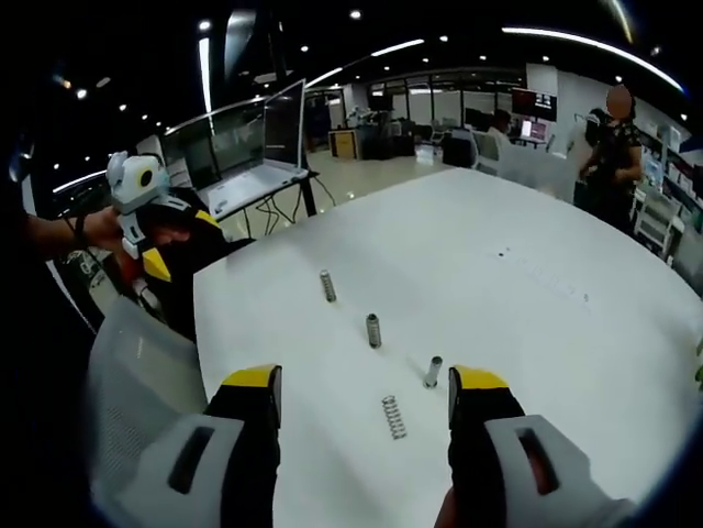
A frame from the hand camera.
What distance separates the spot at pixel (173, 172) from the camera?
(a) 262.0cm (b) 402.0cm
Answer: b
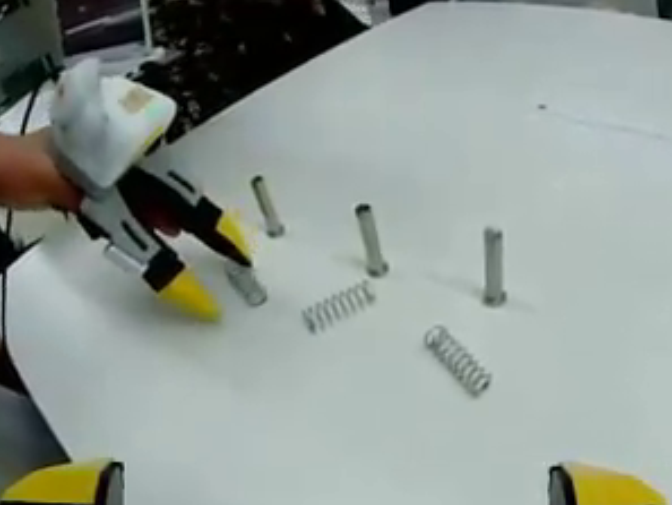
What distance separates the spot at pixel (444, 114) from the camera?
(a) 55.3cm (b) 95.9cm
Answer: a
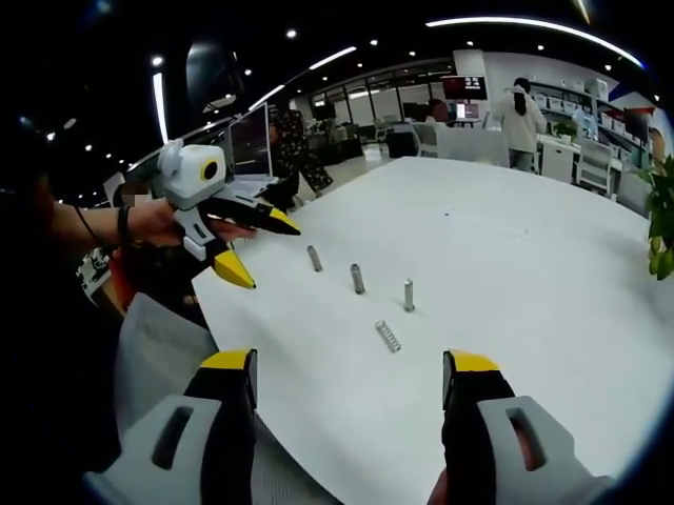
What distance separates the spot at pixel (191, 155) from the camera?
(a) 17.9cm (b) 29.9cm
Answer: a
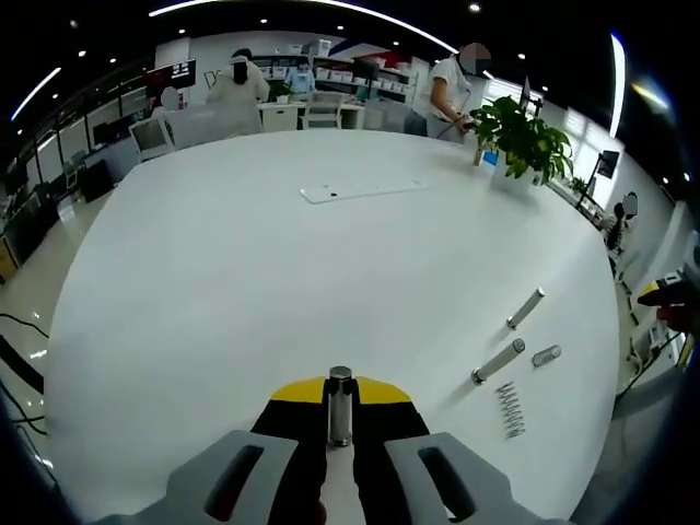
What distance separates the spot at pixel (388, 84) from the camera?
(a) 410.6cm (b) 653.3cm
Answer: a
